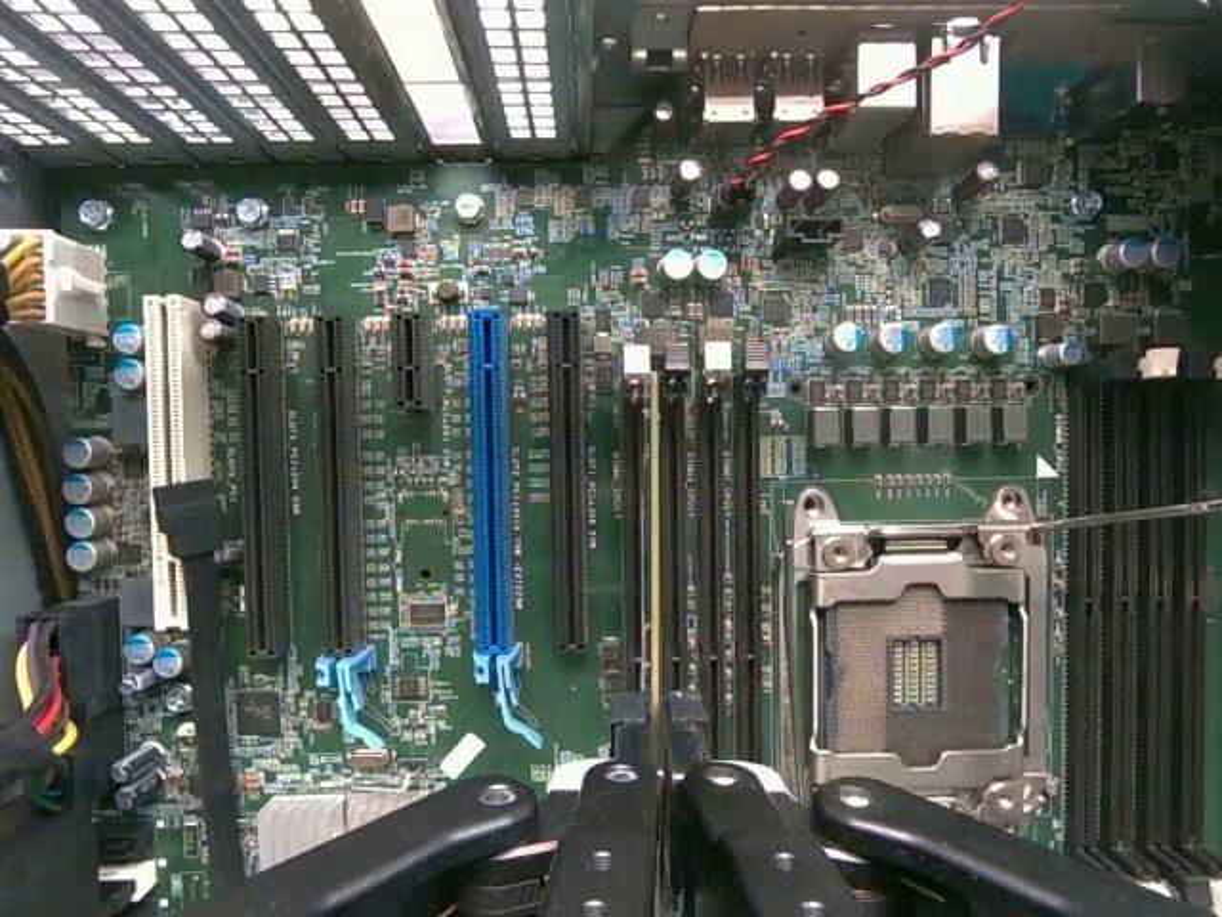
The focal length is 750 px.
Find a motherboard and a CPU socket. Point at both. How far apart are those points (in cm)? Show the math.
Motherboard: pixel (554, 438), depth ≈ 19.8 cm
CPU socket: pixel (913, 621), depth ≈ 20.7 cm
Gap across the image ≈ 11.0 cm
Depth gap = 20.7 − 19.8 = 0.9 cm
Total distance = √(gap across the image² + depth gap²) = √(11.0² + 0.9²) = 11.0 cm
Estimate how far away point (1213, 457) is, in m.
0.211
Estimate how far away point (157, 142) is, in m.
0.188
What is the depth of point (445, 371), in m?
0.205
